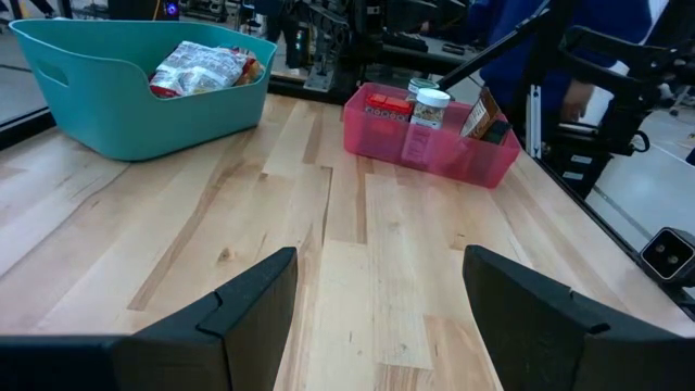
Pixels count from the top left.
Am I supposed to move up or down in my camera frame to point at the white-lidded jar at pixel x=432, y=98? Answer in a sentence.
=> It's up.
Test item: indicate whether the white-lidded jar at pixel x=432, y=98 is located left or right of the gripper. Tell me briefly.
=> Looks like right.
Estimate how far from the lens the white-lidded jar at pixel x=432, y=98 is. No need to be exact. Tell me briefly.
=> 47 cm from the camera.
